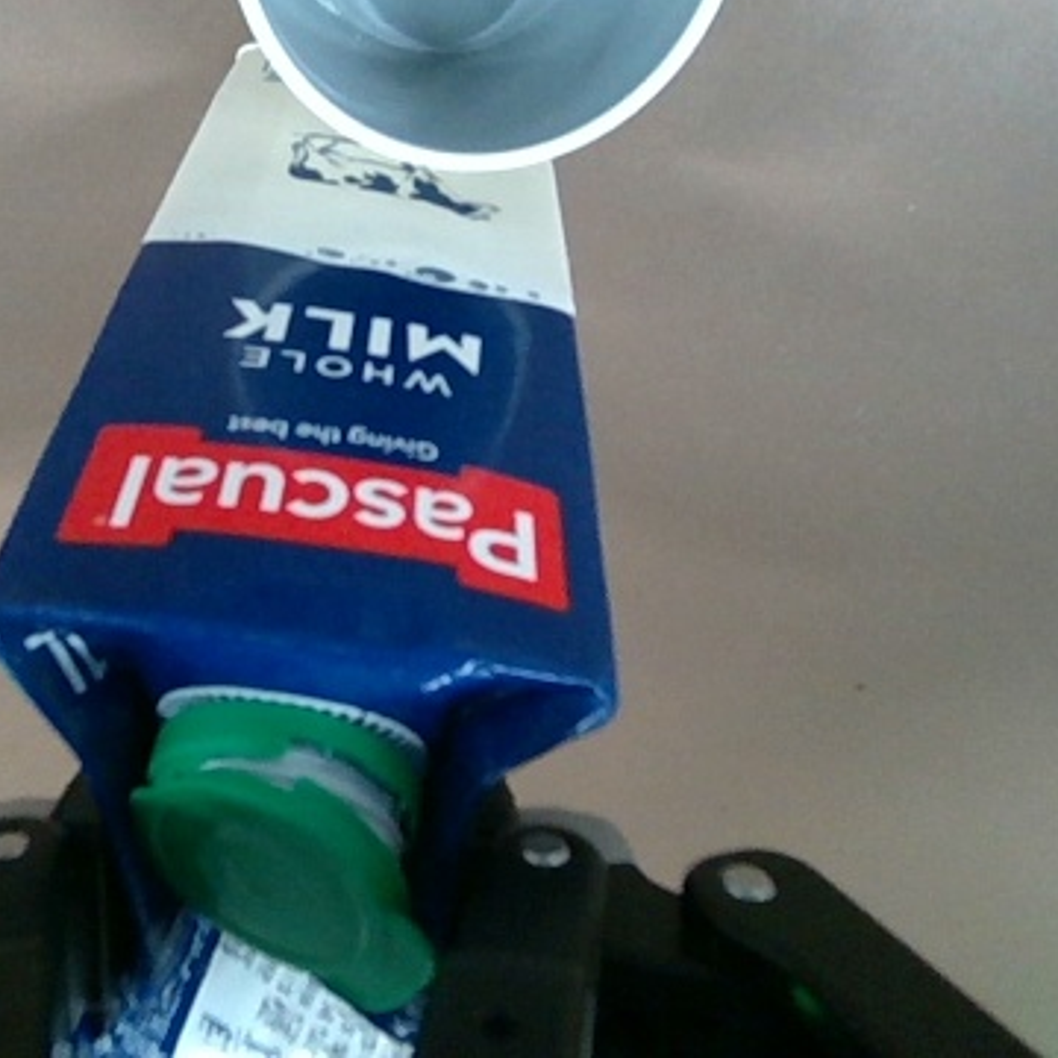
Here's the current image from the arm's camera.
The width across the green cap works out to 3 centimetres.
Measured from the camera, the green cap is 11 centimetres away.
